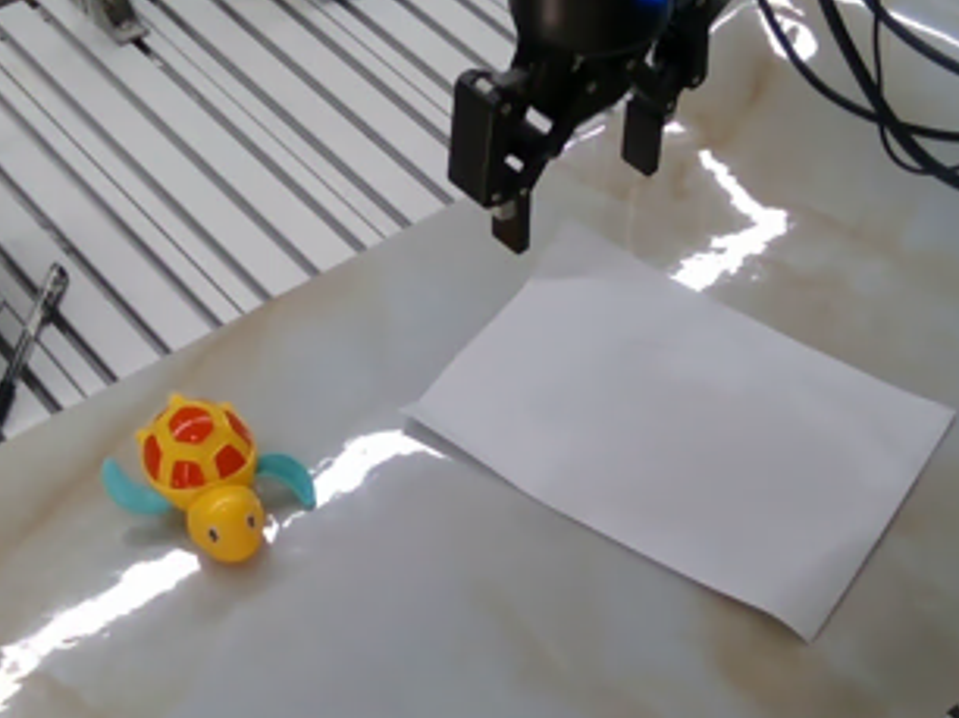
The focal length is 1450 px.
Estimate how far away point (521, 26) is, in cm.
64.7
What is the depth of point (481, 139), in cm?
65.6
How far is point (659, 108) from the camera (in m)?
0.728
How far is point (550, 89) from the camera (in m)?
0.661
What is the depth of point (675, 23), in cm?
70.3
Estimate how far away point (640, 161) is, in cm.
76.3
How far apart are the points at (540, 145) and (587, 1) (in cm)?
7.7
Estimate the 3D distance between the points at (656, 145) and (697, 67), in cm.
4.5
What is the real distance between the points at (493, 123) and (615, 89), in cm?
8.0
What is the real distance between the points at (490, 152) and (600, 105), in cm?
7.0
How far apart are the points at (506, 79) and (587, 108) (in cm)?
5.7
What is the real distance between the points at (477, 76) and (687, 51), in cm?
12.9
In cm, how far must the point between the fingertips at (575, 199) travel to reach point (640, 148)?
4.5
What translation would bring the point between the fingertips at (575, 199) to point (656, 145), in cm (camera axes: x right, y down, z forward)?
4.2, -2.7, -0.1
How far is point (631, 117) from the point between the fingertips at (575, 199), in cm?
5.1
